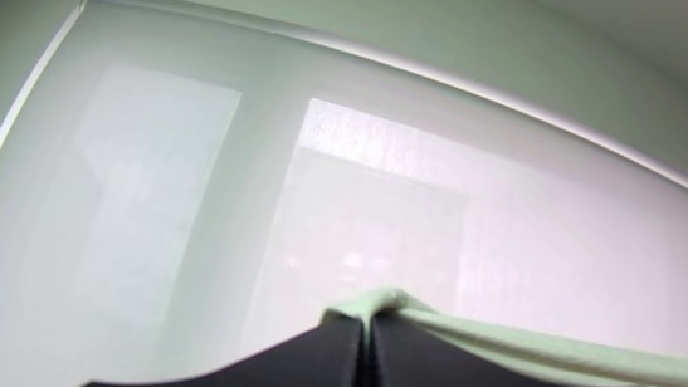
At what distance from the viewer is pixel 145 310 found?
25.11 inches

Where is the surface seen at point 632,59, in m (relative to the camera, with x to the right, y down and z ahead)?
(0.906, -0.437, 1.114)

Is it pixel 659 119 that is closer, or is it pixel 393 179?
pixel 393 179

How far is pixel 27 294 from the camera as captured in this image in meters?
0.60

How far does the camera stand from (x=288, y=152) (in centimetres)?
78.9

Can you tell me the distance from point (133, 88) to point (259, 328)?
52.8 centimetres

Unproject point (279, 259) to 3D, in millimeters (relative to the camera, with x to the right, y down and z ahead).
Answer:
(-107, 109, 711)

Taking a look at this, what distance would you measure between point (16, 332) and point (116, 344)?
20.6cm

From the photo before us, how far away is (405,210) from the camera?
78.3cm

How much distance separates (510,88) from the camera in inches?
36.83

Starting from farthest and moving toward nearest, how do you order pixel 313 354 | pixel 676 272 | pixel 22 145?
pixel 676 272, pixel 22 145, pixel 313 354

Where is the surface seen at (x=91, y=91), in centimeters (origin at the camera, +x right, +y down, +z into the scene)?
(-52.0, -21.3, 76.8)

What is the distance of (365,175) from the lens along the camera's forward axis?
0.80 m

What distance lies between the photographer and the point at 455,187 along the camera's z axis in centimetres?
81.9

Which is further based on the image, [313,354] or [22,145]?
[22,145]

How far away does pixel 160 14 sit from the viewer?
2.848ft

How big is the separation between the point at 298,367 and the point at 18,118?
0.96 m

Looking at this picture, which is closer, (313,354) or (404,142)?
(313,354)

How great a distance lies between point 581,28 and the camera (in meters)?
1.10

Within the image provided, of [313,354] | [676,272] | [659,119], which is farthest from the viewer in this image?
[659,119]

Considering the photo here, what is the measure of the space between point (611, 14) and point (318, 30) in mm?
852

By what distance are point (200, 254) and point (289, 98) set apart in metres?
0.34

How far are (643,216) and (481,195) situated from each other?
18.74 inches
